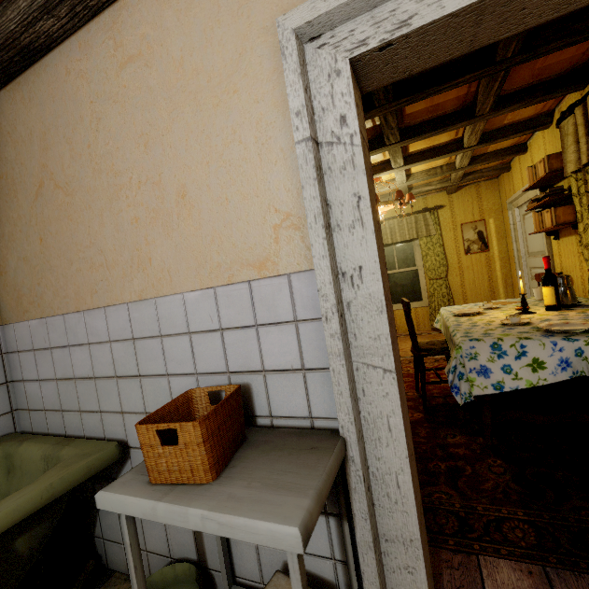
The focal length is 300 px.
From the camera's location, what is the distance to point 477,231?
19.4 ft

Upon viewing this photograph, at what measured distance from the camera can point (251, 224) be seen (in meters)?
1.17

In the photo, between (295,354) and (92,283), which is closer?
(295,354)

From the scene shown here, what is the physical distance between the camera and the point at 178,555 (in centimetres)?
147

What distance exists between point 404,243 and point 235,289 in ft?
19.9

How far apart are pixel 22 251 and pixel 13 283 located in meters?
0.23

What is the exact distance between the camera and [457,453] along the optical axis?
2.21 meters

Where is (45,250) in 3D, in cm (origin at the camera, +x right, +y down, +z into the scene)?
(-141, -25, 169)

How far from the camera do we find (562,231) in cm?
352

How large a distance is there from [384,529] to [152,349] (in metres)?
1.21

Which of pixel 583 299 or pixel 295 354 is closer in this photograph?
pixel 295 354

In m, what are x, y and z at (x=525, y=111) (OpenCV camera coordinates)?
(2.52, -2.00, 3.25)

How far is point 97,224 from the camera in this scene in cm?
151

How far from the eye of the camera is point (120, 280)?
1.48 m

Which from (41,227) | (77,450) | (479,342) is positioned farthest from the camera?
(479,342)

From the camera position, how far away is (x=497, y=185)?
18.8 feet

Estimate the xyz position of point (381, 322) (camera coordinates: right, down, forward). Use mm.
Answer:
(291, 94, 1000)

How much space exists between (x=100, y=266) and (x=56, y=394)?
87 cm

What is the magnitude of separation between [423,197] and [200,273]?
243 inches

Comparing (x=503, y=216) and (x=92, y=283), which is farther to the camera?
(x=503, y=216)

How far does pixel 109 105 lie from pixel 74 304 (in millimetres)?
1024

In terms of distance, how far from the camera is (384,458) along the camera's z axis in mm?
1033

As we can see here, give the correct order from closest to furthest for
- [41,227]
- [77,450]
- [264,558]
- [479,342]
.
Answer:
1. [264,558]
2. [77,450]
3. [41,227]
4. [479,342]
